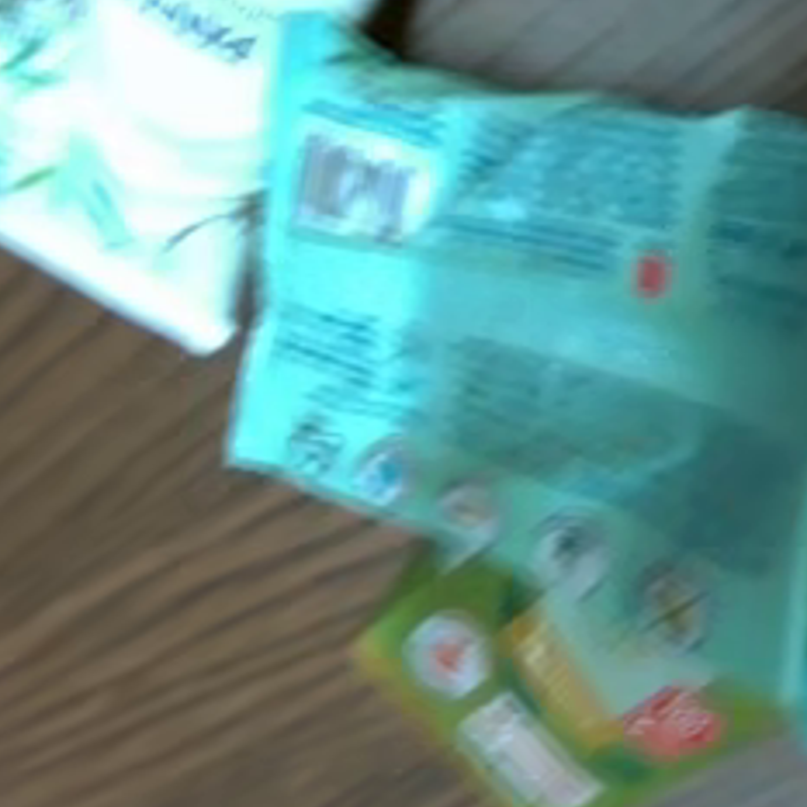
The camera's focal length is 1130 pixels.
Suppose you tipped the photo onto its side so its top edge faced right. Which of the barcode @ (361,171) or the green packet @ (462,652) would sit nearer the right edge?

the barcode

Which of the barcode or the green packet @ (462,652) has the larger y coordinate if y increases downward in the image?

the green packet

